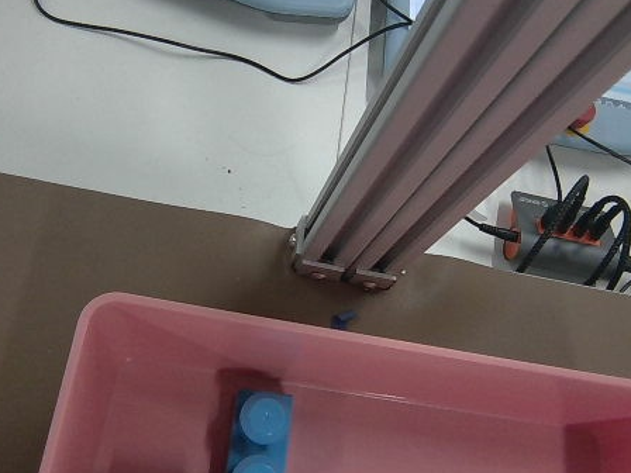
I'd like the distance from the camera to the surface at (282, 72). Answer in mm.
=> 592 millimeters
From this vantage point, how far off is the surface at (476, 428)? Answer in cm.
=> 40.1 centimeters
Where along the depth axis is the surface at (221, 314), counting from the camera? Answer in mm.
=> 293 millimeters
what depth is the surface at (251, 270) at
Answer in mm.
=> 406 millimeters
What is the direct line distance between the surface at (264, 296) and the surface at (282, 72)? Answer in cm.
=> 26.5 centimeters
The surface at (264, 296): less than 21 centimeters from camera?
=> nope
